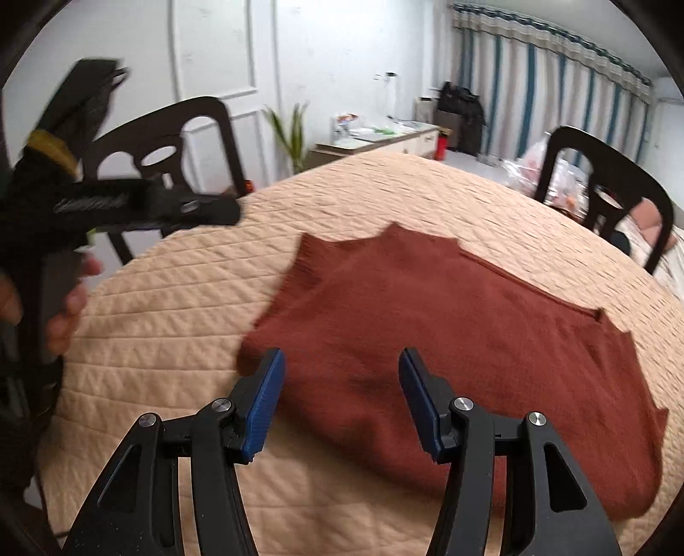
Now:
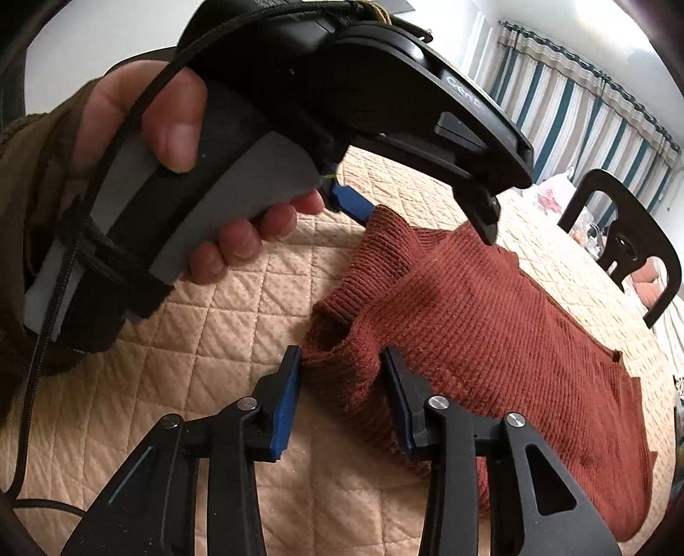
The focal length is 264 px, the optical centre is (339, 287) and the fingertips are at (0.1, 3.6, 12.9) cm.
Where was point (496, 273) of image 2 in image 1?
[422, 263]
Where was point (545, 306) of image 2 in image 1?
[487, 281]
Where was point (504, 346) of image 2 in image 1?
[418, 331]
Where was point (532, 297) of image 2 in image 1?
[470, 276]
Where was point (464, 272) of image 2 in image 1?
[380, 271]
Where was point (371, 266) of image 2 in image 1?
[290, 286]
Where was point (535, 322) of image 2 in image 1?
[467, 300]
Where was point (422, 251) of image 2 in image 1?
[340, 262]
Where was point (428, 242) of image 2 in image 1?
[352, 251]
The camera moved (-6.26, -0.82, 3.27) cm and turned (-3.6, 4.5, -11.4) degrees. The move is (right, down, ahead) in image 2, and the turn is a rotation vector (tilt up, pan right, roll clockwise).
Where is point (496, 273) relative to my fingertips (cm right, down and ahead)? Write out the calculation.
Same point in image 1: (422, 263)
Lens distortion: too large to triangulate
Depth by eye: about 17.1 cm
Right of the camera: about 11.6 cm
Down from the camera: about -1.0 cm
From the fingertips = (right, down, depth) - fingertips = (11.6, -1.0, 17.1) - (0.1, 3.6, 12.9) = (11.5, -4.6, 4.2) cm
If I closed now, would that point be between the fingertips? no
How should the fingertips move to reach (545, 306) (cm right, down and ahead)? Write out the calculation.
Same point in image 1: (487, 281)
Lens distortion: too large to triangulate
Depth by eye: about 16.8 cm
Right of the camera: about 16.9 cm
Down from the camera: about 1.5 cm
From the fingertips = (right, down, depth) - fingertips = (16.9, 1.5, 16.8) - (0.1, 3.6, 12.9) = (16.8, -2.1, 3.9) cm
If I closed now, would that point be between the fingertips? no
